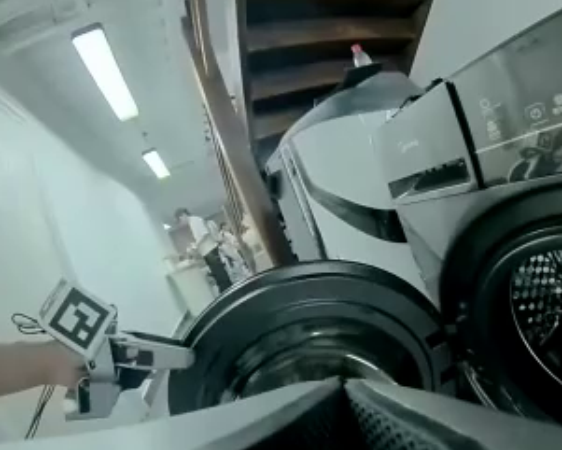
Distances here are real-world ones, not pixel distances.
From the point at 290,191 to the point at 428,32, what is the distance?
1.602 m

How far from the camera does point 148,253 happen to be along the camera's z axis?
3.720m

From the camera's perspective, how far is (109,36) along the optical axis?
193.4cm

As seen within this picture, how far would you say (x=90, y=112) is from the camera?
2.702 metres

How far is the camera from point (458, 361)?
0.445 meters

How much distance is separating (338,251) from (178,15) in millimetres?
2135

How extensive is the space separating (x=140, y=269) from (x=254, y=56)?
8.756ft

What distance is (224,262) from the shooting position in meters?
4.277

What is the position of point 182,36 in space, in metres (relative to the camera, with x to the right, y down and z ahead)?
(-0.841, -1.495, 2.052)

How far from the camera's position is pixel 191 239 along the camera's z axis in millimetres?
4528

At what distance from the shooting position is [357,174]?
2.517 feet

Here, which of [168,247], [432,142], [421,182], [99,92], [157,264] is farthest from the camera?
[168,247]

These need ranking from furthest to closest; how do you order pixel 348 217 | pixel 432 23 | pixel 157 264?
1. pixel 157 264
2. pixel 432 23
3. pixel 348 217

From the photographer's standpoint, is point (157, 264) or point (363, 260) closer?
point (363, 260)

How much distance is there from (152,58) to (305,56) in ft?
5.379

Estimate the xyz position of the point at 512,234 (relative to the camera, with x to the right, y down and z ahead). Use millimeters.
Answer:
(265, 9, 258)

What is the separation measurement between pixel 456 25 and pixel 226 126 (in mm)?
1618

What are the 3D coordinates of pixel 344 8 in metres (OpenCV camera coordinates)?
(0.326, -1.308, 1.438)

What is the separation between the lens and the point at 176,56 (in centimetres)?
244.3

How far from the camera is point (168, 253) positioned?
446.5 cm

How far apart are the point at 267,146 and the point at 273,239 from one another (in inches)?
25.23

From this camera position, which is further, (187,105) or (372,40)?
(187,105)

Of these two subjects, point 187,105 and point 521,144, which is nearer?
point 521,144
